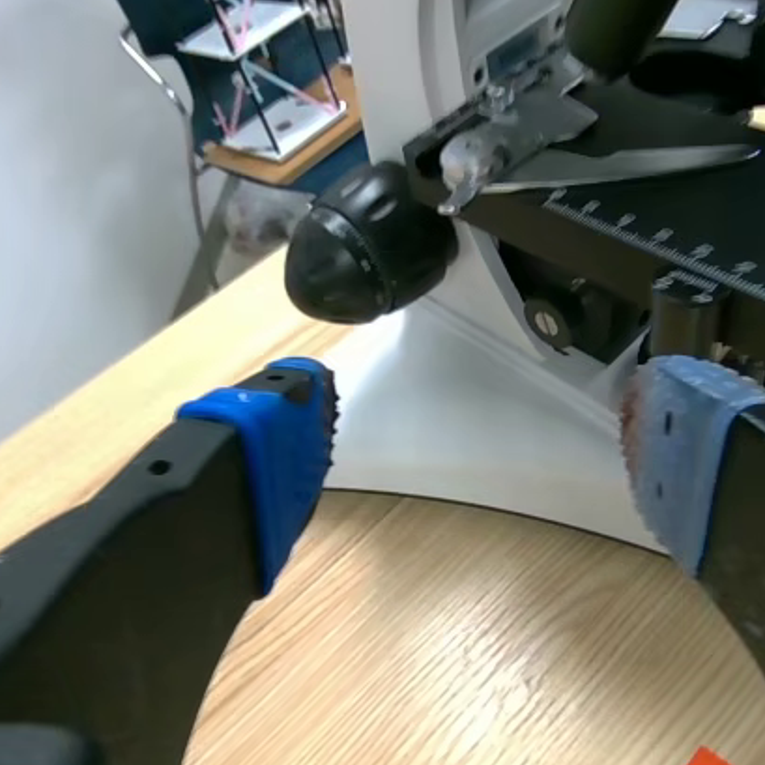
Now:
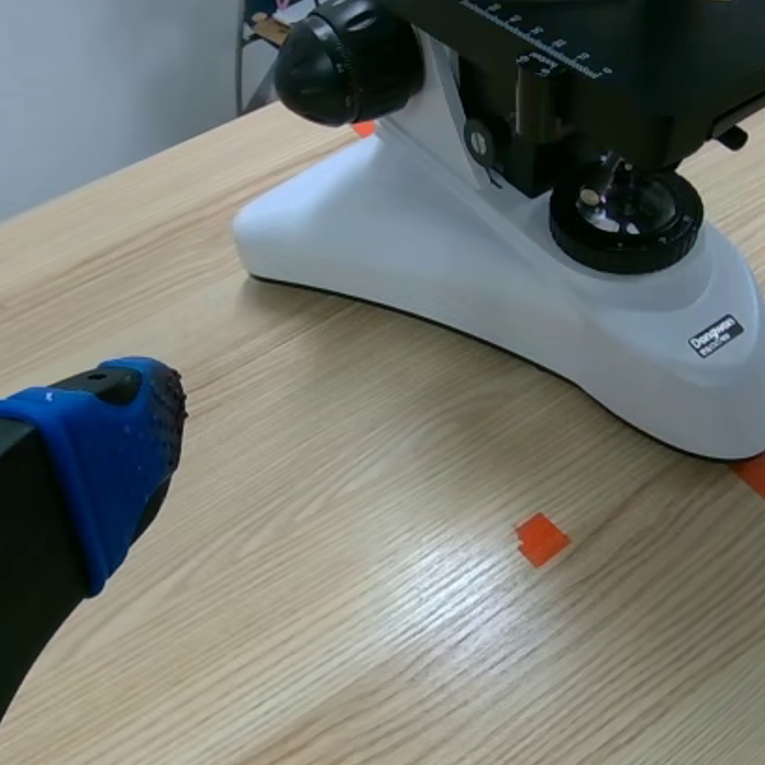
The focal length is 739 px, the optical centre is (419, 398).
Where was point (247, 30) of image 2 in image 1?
[198, 161]
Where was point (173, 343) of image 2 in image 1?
hidden
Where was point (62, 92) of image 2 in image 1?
[20, 257]
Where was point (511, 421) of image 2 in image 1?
[631, 623]
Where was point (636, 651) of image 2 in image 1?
out of view
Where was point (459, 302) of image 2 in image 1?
[541, 493]
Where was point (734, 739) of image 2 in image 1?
out of view
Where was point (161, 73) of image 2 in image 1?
[118, 218]
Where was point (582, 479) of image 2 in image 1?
[739, 689]
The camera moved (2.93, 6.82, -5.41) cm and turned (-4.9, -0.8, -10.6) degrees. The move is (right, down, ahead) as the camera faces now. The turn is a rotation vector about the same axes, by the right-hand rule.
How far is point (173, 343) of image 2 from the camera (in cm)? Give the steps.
Same point in image 1: hidden, so can't triangulate
Depth: about 40.8 cm
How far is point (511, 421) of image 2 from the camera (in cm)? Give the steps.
Same point in image 1: (631, 623)
Lens distortion: small
Without the rotation = (631, 623) rotated by (4.9, 0.8, 10.6) degrees = (599, 592)
Disparity in y = 592 - 421 = 171 px
Pixels from centre = 592 - 398 = 194 px
Depth = (focal length * move down - pixels from centre * move ahead) / disparity = (739 * 6.82 - 194 * (-5.41)) / 171 = (5039.98 - (-1049.54)) / 171 = 6089.52 / 171 = 35.6 cm
